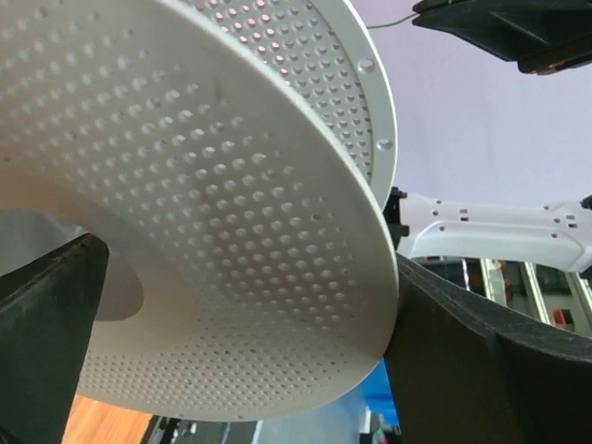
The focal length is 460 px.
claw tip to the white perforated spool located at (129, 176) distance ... 56 mm.
